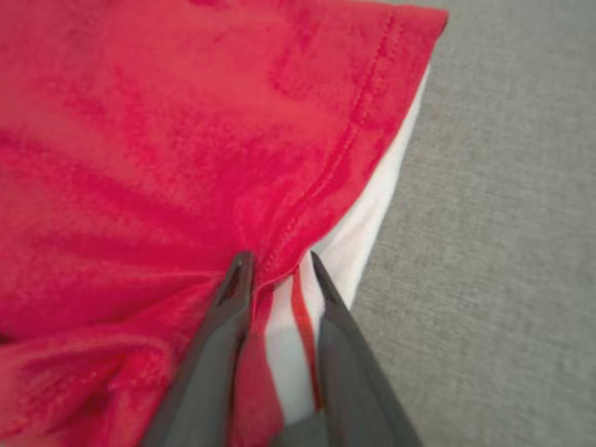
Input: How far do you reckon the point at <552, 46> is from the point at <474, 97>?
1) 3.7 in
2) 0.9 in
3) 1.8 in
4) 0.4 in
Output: 3
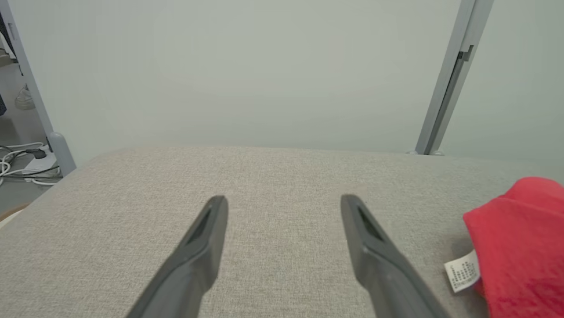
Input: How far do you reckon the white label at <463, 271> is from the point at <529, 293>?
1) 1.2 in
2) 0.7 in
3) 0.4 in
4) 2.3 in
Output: 4
